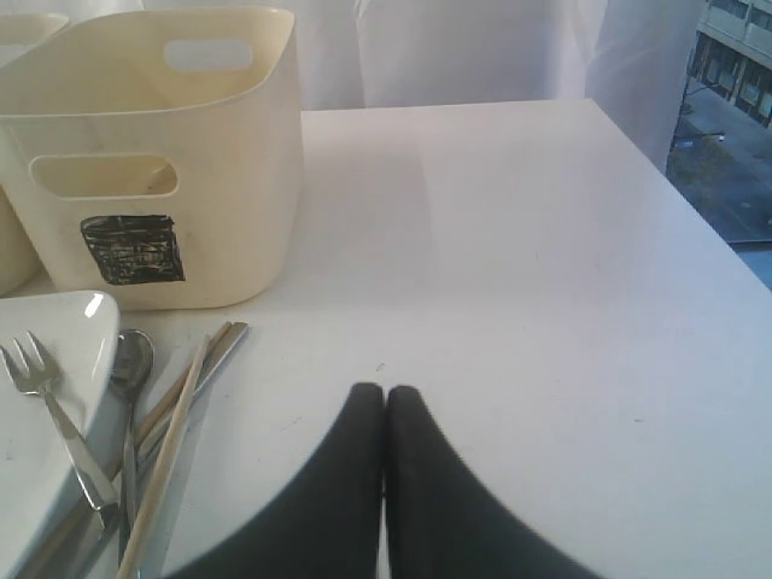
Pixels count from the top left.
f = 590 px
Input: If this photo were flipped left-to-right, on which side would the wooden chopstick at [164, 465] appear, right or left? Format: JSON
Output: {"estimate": "right"}
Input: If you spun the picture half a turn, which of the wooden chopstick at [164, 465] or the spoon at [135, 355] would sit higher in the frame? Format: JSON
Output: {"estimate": "the wooden chopstick"}
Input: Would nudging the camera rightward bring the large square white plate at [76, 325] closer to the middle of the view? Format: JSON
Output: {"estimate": "no"}
